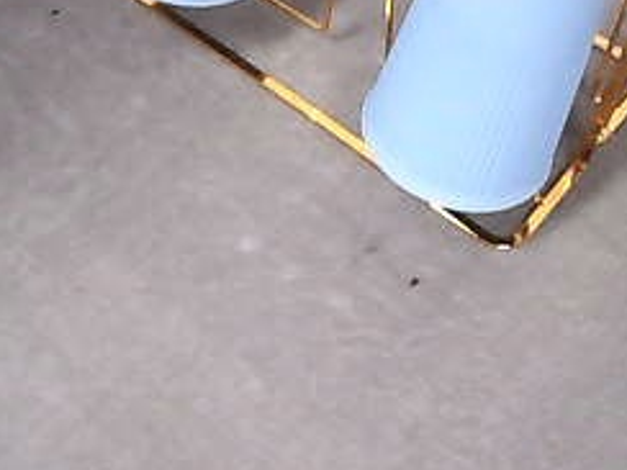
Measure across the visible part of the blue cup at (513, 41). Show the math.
Actual size: about 6.4 cm
Edge pixels: (413, 8), (583, 65)
Size in pixels = sqrt((583 - 413)^2 + (65 - 8)^2) = 179 px
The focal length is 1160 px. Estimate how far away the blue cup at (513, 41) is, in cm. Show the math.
Depth = focal length * actual size / size in pixels = 1160 * 6.4 / 179 = 41.5 cm
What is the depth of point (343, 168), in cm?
51.9
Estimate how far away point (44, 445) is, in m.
0.46
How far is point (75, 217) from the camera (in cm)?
50.0
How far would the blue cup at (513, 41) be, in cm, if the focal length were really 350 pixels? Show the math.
Depth = focal length * actual size / size in pixels = 350 * 6.4 / 179 = 12.5 cm
